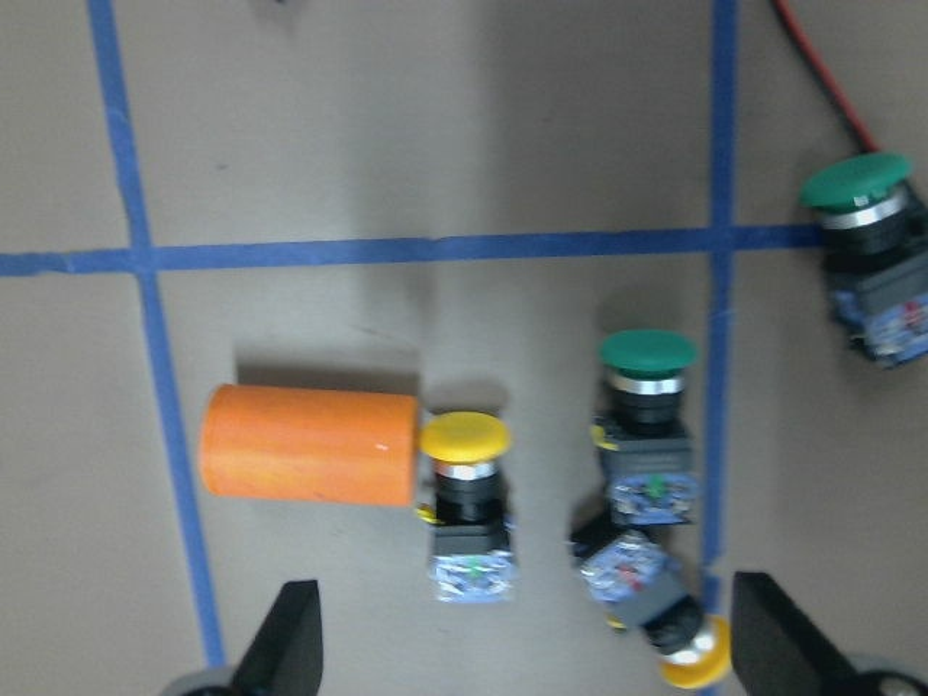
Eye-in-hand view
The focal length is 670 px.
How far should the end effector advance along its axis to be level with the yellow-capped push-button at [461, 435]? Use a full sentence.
The gripper's remaining advance to be level with the yellow-capped push-button at [461, 435] is 11.7 centimetres.
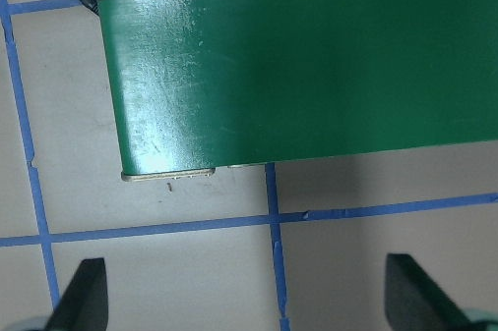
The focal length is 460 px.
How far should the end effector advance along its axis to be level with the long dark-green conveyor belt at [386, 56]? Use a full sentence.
The gripper's remaining advance to be level with the long dark-green conveyor belt at [386, 56] is 21.1 centimetres.
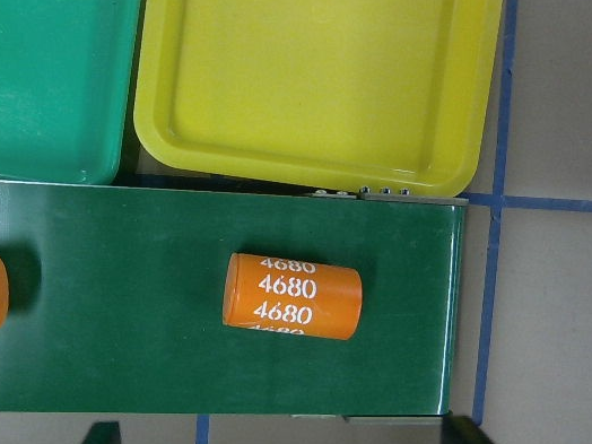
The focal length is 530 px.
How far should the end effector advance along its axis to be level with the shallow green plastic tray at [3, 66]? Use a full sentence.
The gripper's remaining advance to be level with the shallow green plastic tray at [3, 66] is 24.5 centimetres.
